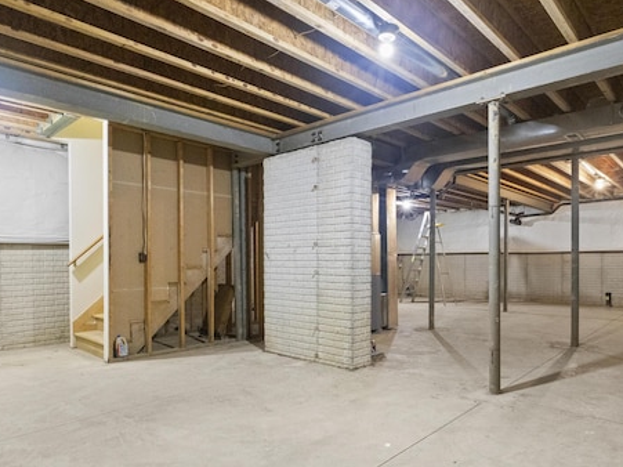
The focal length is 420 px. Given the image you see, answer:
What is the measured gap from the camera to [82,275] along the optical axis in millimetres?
5835

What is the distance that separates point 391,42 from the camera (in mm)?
2758

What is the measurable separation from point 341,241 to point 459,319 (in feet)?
13.8

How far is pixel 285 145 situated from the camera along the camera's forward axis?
509 cm

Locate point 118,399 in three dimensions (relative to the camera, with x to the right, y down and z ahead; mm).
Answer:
(-1500, 1315, 3388)

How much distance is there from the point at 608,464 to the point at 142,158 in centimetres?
513

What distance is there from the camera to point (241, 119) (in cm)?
463

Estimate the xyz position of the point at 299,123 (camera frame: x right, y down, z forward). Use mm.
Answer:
(-115, -1195, 4671)

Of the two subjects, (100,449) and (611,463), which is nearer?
(611,463)

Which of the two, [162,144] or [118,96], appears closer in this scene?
[118,96]

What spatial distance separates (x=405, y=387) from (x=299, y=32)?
292cm

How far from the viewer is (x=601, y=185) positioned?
26.1ft

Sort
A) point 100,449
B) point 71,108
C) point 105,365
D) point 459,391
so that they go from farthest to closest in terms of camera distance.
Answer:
point 105,365 → point 71,108 → point 459,391 → point 100,449

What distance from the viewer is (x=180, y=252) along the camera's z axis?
529 centimetres

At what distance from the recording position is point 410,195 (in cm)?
922

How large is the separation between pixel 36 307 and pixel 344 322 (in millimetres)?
4249

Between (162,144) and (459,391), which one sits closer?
(459,391)

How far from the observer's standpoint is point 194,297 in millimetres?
6236

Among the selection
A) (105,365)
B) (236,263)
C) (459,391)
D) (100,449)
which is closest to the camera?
(100,449)

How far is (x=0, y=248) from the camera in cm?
564

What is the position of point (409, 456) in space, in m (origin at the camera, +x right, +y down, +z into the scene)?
(0.54, 1.21, 2.16)

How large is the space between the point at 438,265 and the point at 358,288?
8.36 m

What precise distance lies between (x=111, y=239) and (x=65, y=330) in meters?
2.12
